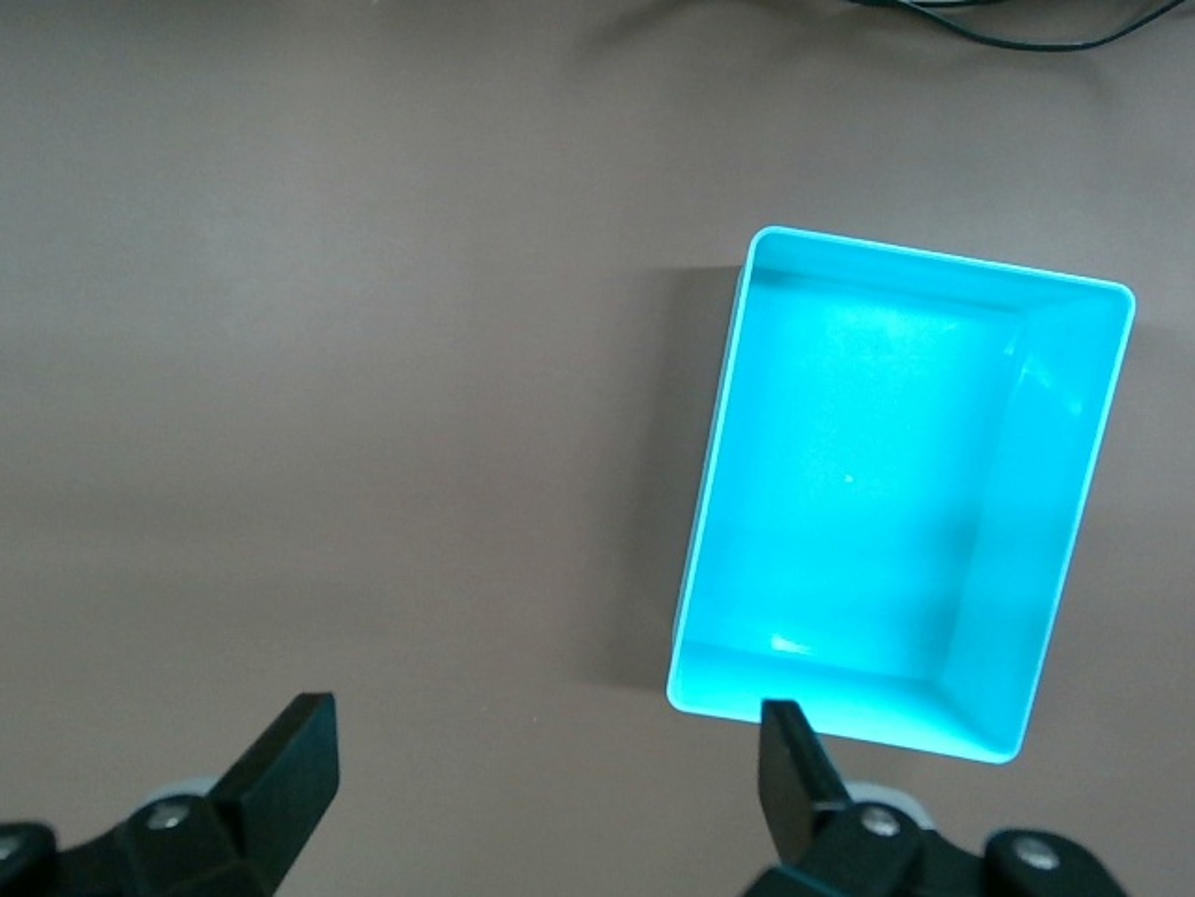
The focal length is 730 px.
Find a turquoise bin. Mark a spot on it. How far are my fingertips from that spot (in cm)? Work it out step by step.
Where the fingertips would meet: at (554, 714), depth ≈ 16.4 cm
Turquoise bin: at (915, 400), depth ≈ 55.2 cm
Forward = object depth − fingertip depth = 55.2 − 16.4 = 38.8 cm
Right of the fingertips ≈ 25.1 cm
Down from the fingertips ≈ -9.9 cm
Straight-line distance = √(forward² + right² + down²) = √(38.8² + 25.1² + (-9.9)²) = 47.3 cm
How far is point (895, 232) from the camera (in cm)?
53.7
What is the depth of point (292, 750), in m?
0.128
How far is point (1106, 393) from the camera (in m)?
0.451
